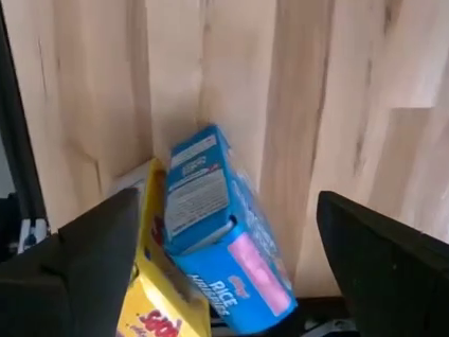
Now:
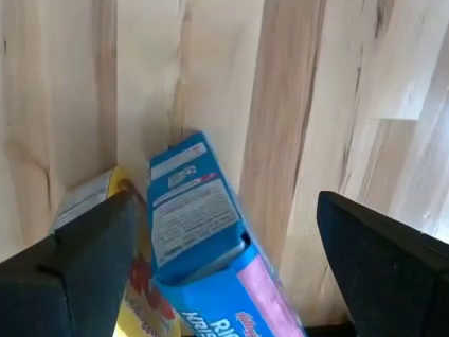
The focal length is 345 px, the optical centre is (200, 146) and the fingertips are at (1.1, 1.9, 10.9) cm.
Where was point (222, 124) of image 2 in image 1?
[243, 117]
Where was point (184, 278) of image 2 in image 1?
[186, 249]
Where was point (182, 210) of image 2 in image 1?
[189, 195]
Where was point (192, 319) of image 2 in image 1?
[195, 280]
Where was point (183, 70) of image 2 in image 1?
[206, 76]
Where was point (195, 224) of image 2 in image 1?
[197, 207]
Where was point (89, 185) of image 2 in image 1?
[131, 176]
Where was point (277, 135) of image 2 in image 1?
[294, 126]
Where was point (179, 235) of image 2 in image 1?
[184, 215]
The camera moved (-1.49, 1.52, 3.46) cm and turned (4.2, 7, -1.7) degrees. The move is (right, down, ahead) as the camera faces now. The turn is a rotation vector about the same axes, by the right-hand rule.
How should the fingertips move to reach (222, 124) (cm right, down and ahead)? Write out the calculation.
Same point in image 1: (243, 117)
Lens distortion: small
With the camera's turn undone = (243, 117) rotated by (-4.2, -7, 1.7) degrees = (201, 143)
Shift in x = 201 - 222 = -21 px
Pixels from centre = 201 - 200 = 1 px
Depth = (focal length * move right - pixels from centre * move ahead) / shift = (345 * (-1.49) - 1 * 3.46) / (-21) = (-514.05 - 3.46) / (-21) = -517.51 / (-21) = 24.6 cm
Right of the camera = (x - centre x) * depth / focal length = (222 - 200) * 24.6 / 345 = 1.6 cm
Down from the camera = (y - centre y) * depth / focal length = (124 - 146) * 24.6 / 345 = -1.6 cm
From the fingertips = (right, down, depth) - fingertips = (1.6, -1.6, 24.6) - (1.1, 1.9, 10.9) = (0.5, -3.5, 13.7) cm
Would the fingertips close on that exact spot? no
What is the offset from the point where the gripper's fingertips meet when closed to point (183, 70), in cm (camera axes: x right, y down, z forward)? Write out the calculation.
Same point in image 1: (206, 76)
Lens distortion: small
With the camera's turn undone = (206, 76) rotated by (-4.2, -7, 1.7) degrees = (166, 101)
Shift in y = 101 - 70 = 31 px
Pixels from centre = 101 - 146 = -45 px
Depth = (focal length * move down - pixels from centre * move ahead) / shift = (345 * 1.52 - (-45) * 3.46) / 31 = (524.4 - (-155.7)) / 31 = 680.1 / 31 = 21.9 cm
Right of the camera = (x - centre x) * depth / focal length = (183 - 200) * 21.9 / 345 = -1.1 cm
Down from the camera = (y - centre y) * depth / focal length = (70 - 146) * 21.9 / 345 = -4.8 cm
From the fingertips = (right, down, depth) - fingertips = (-1.1, -4.8, 21.9) - (1.1, 1.9, 10.9) = (-2.2, -6.7, 11.0) cm
Would the fingertips close on that exact spot? no
